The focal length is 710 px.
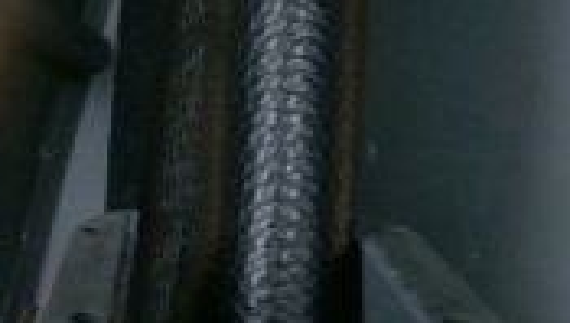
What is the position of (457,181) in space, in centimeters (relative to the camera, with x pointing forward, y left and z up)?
(15.7, -3.5, -0.5)

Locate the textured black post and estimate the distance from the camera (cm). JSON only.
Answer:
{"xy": [285, 184], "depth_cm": 9.9}

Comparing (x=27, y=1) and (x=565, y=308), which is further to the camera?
(x=27, y=1)

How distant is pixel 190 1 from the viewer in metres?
0.116

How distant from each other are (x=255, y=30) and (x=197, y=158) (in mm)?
20

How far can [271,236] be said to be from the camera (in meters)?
0.097

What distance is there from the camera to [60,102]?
19.5cm

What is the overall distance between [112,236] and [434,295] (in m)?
0.043

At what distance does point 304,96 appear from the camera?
10.2cm

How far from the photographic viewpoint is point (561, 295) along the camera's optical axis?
0.144 metres

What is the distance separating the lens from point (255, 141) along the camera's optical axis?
0.101 metres

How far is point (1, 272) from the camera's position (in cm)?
18.2

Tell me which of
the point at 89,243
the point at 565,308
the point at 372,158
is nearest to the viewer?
the point at 89,243

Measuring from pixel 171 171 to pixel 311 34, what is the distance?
0.029 m

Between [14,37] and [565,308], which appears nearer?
[565,308]

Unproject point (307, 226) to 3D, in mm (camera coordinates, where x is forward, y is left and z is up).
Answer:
(98, -3, -9)

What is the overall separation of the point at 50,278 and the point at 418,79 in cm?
10.9

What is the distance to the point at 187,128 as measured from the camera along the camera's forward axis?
110 mm
